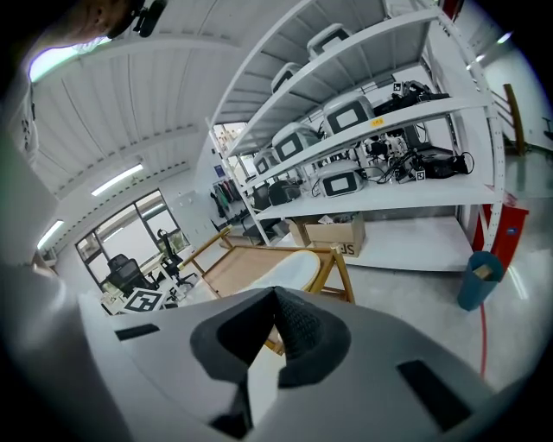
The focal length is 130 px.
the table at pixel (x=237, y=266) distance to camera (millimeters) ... 580
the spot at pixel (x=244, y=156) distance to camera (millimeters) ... 5380
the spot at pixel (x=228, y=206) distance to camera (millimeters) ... 4246
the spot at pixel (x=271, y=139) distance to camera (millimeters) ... 1450
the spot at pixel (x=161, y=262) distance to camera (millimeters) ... 1705
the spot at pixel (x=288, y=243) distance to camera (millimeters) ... 1623
